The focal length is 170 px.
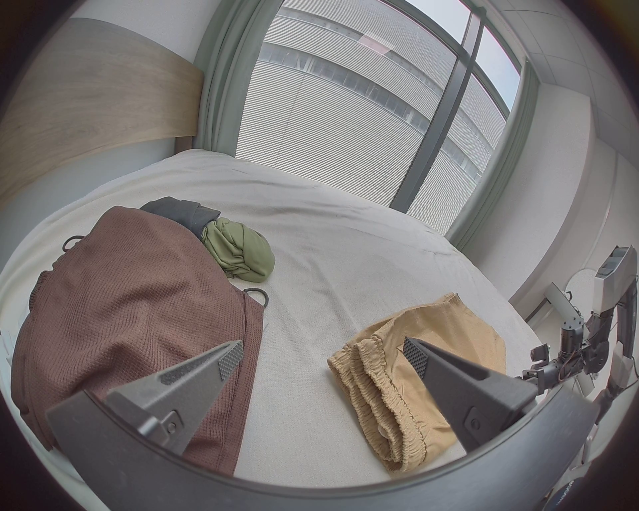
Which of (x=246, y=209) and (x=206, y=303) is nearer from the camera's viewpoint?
(x=206, y=303)

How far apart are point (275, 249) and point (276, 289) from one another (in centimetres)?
9.9

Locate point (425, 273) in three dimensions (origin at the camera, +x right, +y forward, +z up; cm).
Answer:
(32.9, 48.4, -5.6)

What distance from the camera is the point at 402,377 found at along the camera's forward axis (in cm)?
16.8

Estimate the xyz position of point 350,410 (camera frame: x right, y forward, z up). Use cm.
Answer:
(3.4, 14.6, -16.8)

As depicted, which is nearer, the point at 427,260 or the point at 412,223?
the point at 427,260

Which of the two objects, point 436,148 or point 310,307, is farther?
point 436,148

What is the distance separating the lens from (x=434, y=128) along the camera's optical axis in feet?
3.388

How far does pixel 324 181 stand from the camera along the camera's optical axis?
120.7 centimetres

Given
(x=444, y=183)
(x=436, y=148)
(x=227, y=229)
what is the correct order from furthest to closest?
(x=444, y=183) > (x=436, y=148) > (x=227, y=229)

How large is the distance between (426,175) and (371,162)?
490 mm

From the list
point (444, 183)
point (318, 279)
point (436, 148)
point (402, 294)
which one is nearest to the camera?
point (318, 279)

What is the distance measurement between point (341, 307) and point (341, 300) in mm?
16

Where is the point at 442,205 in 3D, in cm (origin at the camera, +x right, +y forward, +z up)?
(119.0, 141.9, 48.8)

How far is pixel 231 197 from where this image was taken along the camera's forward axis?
420mm

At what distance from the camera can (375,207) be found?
1.032 m

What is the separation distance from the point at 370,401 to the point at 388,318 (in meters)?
0.115

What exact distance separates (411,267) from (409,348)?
1.514 feet

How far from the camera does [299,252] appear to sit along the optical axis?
1.136ft

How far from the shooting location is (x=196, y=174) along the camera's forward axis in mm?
475

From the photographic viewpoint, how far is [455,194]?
1.361 metres

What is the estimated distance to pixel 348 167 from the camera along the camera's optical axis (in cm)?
117.8

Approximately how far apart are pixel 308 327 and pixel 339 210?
54.0 centimetres
